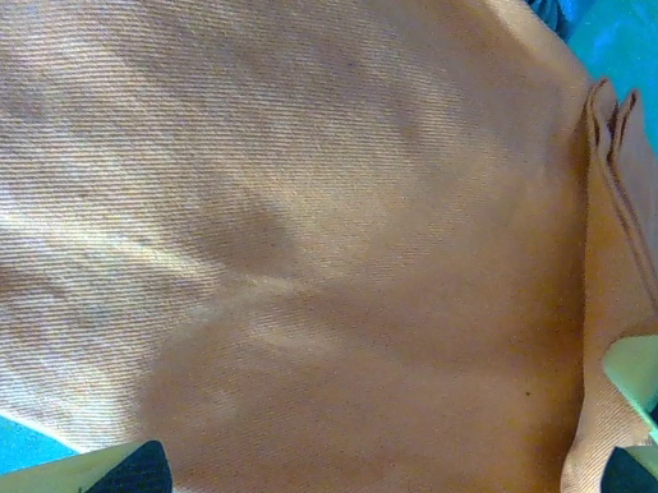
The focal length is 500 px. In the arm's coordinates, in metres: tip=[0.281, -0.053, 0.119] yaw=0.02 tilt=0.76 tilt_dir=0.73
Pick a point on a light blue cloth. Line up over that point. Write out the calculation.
Light blue cloth: pixel (561, 0)
Going straight down, the gripper lands at: (228, 357)
Error right in the picture: about 0.141 m
Error up in the picture: about 0.151 m
Picture right, in the arm's axes = (cos(yaw), sin(yaw)) = (cos(0.02), sin(0.02)) = (1.000, 0.020)
Picture up, in the arm's axes = (-sin(yaw), cos(yaw)) = (-0.020, 1.000)
Move = error right * picture right + error up * picture up = 0.141 * (1.000, 0.020) + 0.151 * (-0.020, 1.000) = (0.138, 0.154) m
New position = tip + move = (0.281, -0.053) + (0.138, 0.154) = (0.419, 0.101) m
Distance to move = sqrt(0.138^2 + 0.154^2) = 0.207 m
Lined up to begin with (within 0.02 m)? 0.207 >= 0.02, so no
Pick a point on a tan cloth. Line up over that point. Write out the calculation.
Tan cloth: pixel (325, 234)
Going straight down, the gripper lands at: (228, 357)
Error right in the picture: about 0.033 m
Error up in the picture: about 0.043 m
Picture right, in the arm's axes = (cos(yaw), sin(yaw)) = (cos(0.02), sin(0.02)) = (1.000, 0.020)
Picture up, in the arm's axes = (-sin(yaw), cos(yaw)) = (-0.020, 1.000)
Move = error right * picture right + error up * picture up = 0.033 * (1.000, 0.020) + 0.043 * (-0.020, 1.000) = (0.032, 0.044) m
New position = tip + move = (0.281, -0.053) + (0.032, 0.044) = (0.313, -0.009) m
Distance to move = sqrt(0.032^2 + 0.044^2) = 0.054 m
Lined up to begin with (within 0.02 m)? 0.054 >= 0.02, so no
